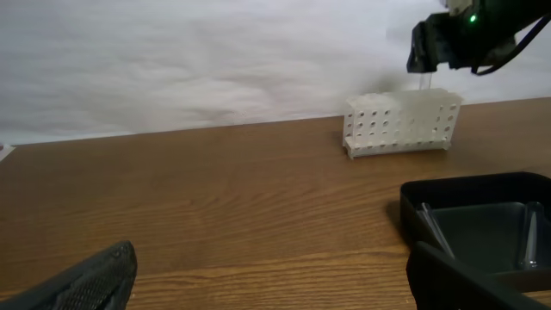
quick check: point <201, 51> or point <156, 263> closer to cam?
point <156, 263>
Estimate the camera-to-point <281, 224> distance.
~35.4 cm
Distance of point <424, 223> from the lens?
~28.4 cm
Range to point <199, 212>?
~38.5 cm
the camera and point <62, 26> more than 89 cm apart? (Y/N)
N
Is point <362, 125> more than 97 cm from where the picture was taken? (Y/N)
N
